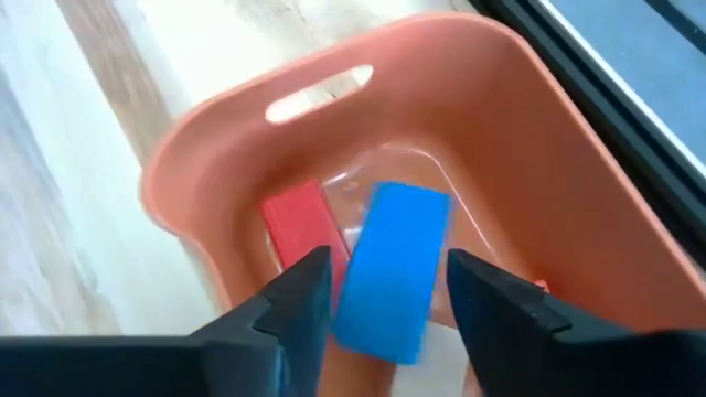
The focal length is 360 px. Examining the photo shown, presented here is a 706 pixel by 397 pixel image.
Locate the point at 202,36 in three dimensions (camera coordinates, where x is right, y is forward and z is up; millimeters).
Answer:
(-97, 223, 103)

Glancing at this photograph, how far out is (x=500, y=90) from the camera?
0.151 metres

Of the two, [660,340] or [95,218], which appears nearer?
[660,340]

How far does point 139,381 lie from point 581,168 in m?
0.147

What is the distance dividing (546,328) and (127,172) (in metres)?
0.215

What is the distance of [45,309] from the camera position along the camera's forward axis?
0.177 metres

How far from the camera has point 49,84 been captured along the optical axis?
21.2 cm

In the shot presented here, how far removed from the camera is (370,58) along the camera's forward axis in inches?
5.32

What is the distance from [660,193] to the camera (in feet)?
0.601

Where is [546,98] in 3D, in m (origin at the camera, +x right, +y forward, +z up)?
(0.071, 0.133, 0.038)

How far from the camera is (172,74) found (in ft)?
0.706

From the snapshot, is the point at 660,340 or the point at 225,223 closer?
the point at 660,340

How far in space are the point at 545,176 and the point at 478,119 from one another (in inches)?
1.65

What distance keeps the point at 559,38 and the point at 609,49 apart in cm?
4.3

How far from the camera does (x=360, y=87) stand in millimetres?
146

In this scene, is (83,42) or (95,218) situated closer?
(95,218)

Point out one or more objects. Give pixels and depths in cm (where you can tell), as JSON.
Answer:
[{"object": "blue block", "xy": [392, 265]}, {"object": "red block", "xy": [297, 225], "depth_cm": 16.2}]

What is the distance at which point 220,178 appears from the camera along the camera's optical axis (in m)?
0.145
